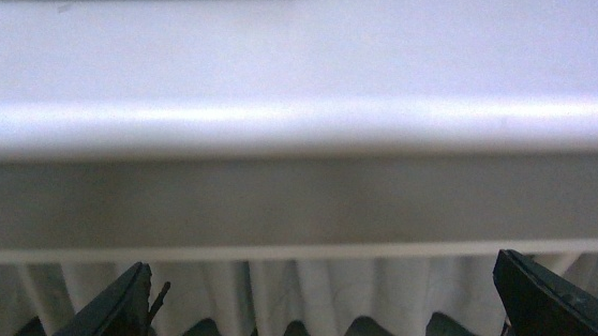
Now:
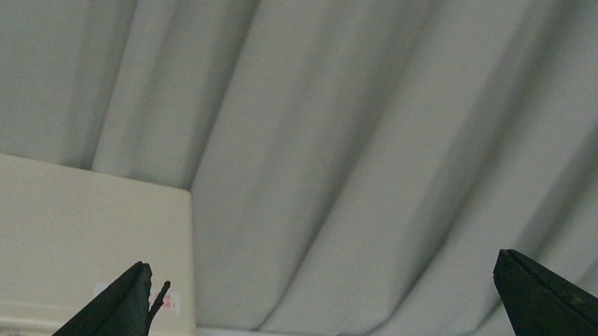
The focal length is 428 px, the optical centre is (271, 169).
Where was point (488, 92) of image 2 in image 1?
out of view
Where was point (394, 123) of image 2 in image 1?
out of view
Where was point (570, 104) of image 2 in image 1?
out of view
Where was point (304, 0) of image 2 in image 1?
out of view
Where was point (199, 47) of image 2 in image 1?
out of view
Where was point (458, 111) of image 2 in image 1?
out of view
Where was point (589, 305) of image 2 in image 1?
on the gripper
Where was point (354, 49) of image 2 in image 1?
out of view
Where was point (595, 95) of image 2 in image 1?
out of view
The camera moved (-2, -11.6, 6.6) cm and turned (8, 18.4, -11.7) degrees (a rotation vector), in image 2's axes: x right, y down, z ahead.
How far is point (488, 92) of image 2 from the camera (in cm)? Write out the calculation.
Same point in image 1: out of view, so can't triangulate
Depth ≈ 43.9 cm
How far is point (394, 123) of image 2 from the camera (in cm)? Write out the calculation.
Same point in image 1: out of view, so can't triangulate
Depth ≈ 42.8 cm
